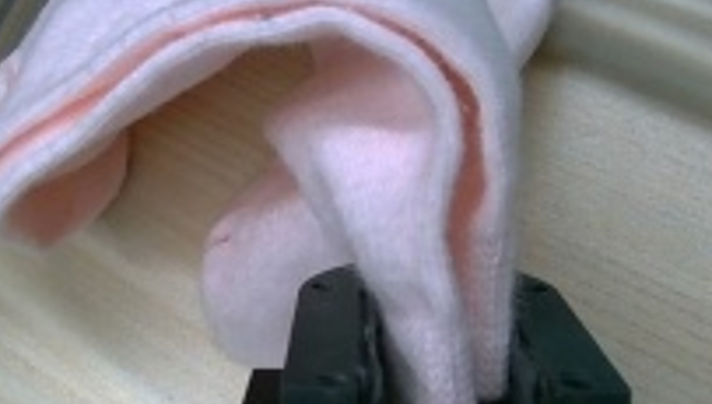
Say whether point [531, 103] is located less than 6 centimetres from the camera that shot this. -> No.
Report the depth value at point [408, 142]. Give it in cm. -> 9.4 centimetres or so.
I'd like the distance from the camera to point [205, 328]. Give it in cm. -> 15.6 centimetres from the camera.
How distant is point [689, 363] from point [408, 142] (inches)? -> The distance is about 2.6 inches.
